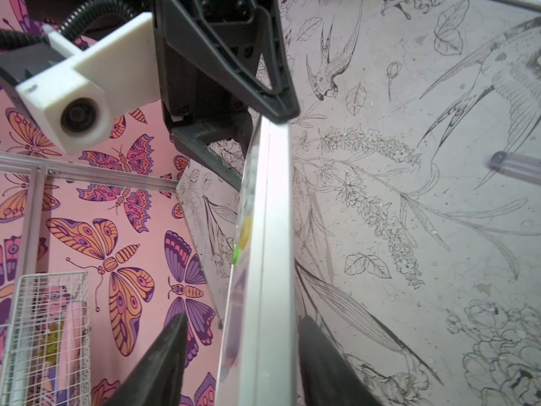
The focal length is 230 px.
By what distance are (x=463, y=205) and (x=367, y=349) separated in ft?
0.736

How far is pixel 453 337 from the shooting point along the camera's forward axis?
30.5 centimetres

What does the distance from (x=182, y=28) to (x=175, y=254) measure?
67.4cm

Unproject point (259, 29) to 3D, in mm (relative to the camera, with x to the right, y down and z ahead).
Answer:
(-7, -93, 130)

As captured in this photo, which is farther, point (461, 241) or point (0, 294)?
point (0, 294)

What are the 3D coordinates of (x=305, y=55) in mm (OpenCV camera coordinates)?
(68, -281, 474)

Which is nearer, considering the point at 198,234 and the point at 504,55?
the point at 504,55

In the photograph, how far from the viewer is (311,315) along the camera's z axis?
426 mm

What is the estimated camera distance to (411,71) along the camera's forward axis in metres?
0.351

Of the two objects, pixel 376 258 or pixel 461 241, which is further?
pixel 376 258

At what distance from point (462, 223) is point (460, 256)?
1.44 inches

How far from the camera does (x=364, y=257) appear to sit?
0.375 metres

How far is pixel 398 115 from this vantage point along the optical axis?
1.174ft

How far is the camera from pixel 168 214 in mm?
777

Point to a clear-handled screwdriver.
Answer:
(536, 171)

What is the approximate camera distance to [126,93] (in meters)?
0.136

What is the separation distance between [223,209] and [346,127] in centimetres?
36.4

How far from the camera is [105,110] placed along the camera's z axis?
11.6 cm
